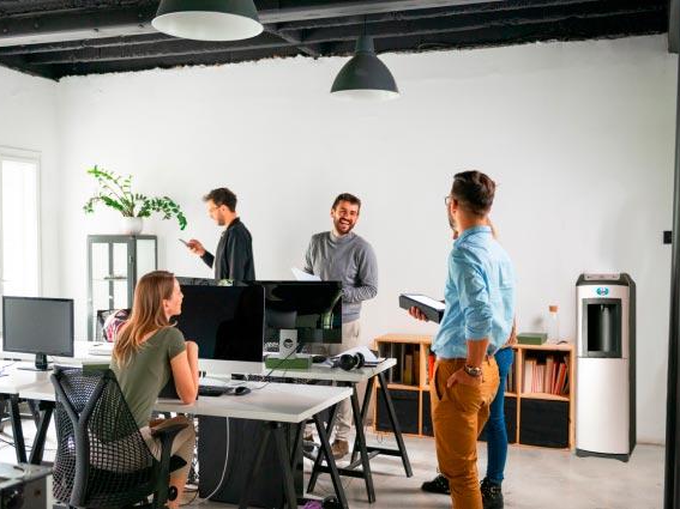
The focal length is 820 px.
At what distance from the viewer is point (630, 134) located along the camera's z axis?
5797 mm

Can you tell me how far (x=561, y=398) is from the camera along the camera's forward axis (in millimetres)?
5664

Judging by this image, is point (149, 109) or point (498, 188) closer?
point (498, 188)

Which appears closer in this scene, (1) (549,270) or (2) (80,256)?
(1) (549,270)

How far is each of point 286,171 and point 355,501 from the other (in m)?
3.12

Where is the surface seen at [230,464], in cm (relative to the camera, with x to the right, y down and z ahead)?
(-59, 113, 443)

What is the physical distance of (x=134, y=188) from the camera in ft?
24.1

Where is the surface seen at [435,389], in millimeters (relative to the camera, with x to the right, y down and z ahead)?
(397, 561, 3391)

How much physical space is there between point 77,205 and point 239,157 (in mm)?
1757

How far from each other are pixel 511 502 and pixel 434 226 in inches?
95.5

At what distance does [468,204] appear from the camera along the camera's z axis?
11.1 ft

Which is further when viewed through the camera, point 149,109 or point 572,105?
point 149,109

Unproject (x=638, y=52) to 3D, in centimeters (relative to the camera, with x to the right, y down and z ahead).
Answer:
(209, -142, 575)

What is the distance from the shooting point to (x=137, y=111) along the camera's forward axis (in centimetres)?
736

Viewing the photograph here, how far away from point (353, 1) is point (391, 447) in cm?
299

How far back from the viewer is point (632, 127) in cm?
579

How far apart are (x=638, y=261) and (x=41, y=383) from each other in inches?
158

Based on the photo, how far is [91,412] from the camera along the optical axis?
320 centimetres

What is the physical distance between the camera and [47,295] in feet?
24.8

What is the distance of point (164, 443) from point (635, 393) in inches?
142

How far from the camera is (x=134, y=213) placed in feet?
23.6
